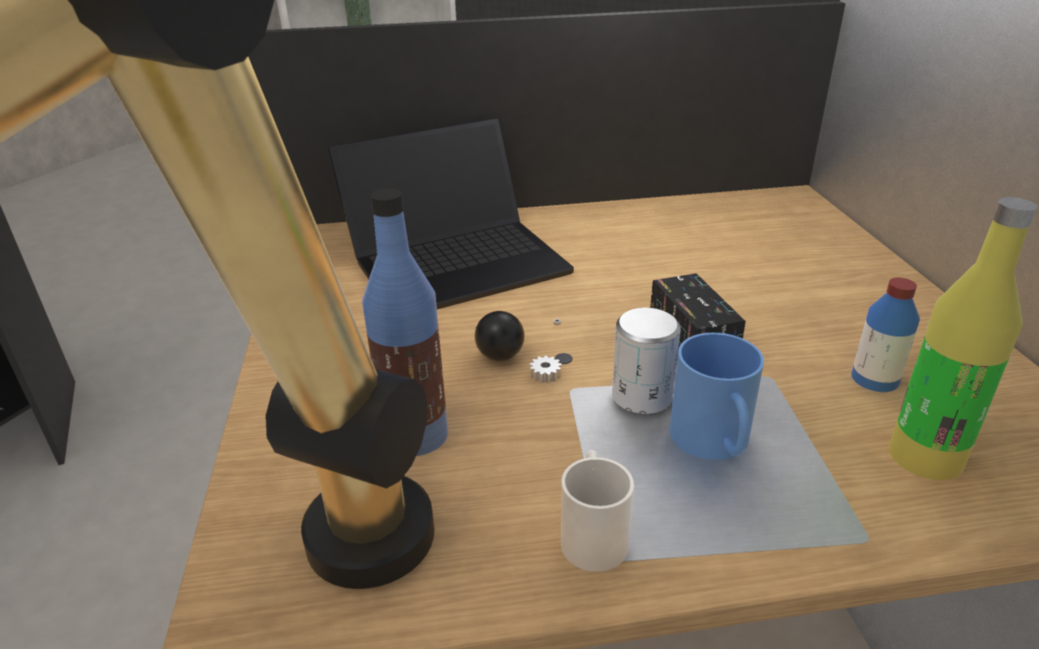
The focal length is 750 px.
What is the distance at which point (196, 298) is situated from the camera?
8.611ft

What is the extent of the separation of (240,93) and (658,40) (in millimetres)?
1029

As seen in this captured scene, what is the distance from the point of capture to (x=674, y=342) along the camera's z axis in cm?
85.0

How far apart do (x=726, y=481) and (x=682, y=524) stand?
0.274ft

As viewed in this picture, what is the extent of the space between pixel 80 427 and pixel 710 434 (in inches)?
73.70

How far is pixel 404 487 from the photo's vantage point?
755 millimetres

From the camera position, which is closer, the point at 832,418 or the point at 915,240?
the point at 832,418

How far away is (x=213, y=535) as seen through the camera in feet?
2.466

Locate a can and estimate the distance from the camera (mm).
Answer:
(645, 360), 851 mm

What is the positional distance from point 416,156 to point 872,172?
779 mm

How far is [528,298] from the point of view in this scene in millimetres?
1137

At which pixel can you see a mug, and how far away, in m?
(593, 526), 0.672 m

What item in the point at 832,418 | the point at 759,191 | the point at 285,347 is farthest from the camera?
the point at 759,191

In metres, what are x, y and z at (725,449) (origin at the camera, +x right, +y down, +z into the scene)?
(0.226, 0.137, 0.821)

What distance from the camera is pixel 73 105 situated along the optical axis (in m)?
3.739

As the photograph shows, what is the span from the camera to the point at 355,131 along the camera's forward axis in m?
1.300

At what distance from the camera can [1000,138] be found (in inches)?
39.10

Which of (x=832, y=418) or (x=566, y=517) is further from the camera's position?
(x=832, y=418)

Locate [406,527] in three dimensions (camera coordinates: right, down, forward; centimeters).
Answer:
(-10.8, 19.3, 71.0)
